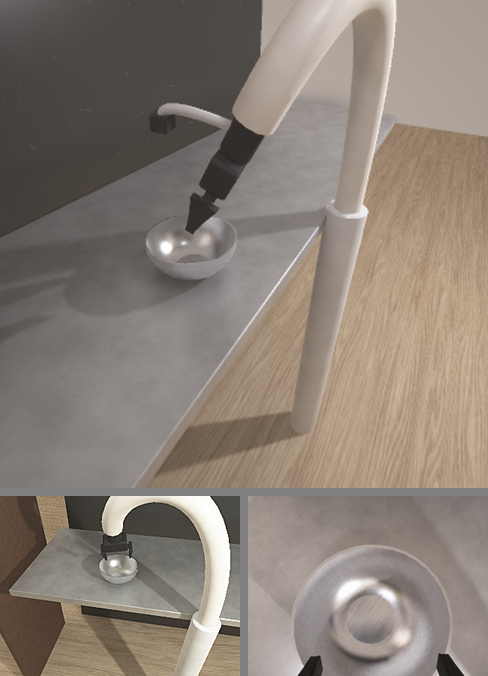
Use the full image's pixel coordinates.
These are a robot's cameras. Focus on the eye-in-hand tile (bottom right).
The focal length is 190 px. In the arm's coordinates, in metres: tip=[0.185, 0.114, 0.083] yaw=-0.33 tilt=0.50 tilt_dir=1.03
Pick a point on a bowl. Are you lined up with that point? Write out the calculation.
Bowl: pixel (372, 620)
Spot straight below the gripper: (370, 635)
Gap right in the image ≈ 0.003 m
Gap up in the image ≈ 0.018 m
Image right, in the arm's axes = (cos(yaw), sin(yaw)) = (cos(-0.33), sin(-0.33)) = (0.946, -0.324)
Image up, in the arm's axes = (-sin(yaw), cos(yaw)) = (0.324, 0.946)
Move = gap right × image right + gap up × image up = 0.003 × (0.946, -0.324) + 0.018 × (0.324, 0.946) = (0.009, 0.016) m
Goal = tip + move = (0.185, 0.114) + (0.009, 0.016) = (0.194, 0.130) m
Length of the move = √(0.009² + 0.016²) = 0.018 m
Lined up (within 0.02 m)? 0.018 < 0.02, so yes
